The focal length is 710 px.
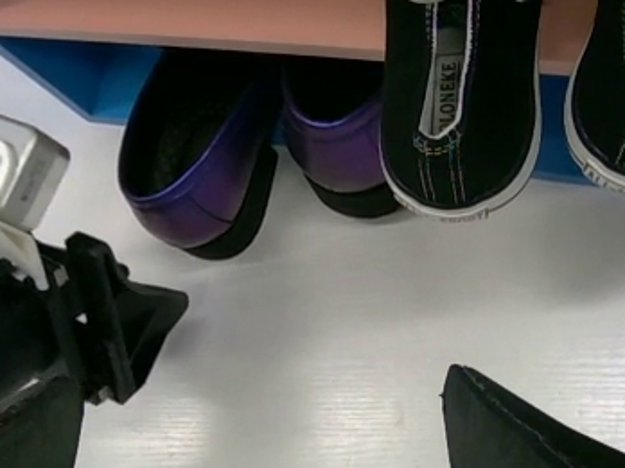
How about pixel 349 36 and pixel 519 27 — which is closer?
pixel 519 27

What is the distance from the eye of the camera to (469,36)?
264 millimetres

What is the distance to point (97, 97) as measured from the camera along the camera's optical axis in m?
0.56

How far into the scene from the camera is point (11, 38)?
0.47 m

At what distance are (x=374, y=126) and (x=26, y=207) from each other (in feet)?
0.59

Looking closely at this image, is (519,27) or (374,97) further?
(374,97)

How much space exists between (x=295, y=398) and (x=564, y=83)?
0.26 meters

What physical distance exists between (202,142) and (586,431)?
280 mm

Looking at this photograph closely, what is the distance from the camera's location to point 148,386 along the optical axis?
0.49 metres

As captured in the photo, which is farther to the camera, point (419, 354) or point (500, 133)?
point (419, 354)

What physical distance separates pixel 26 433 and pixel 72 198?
469mm

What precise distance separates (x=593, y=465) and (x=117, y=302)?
0.987 ft

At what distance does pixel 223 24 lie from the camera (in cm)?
38.1

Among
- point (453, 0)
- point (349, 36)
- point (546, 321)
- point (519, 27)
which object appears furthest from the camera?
point (546, 321)

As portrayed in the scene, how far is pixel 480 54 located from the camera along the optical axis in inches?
10.52

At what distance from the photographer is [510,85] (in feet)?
0.91

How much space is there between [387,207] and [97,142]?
0.822 ft

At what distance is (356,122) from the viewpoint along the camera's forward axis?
0.38 meters

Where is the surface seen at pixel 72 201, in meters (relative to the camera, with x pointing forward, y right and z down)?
(0.556, -0.189, -0.025)

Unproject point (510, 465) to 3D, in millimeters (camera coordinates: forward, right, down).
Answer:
(105, 30, 35)

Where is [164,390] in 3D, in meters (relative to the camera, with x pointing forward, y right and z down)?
(0.481, -0.103, 0.108)

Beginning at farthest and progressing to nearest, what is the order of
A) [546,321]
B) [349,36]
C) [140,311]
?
[546,321]
[140,311]
[349,36]

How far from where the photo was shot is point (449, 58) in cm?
26.7
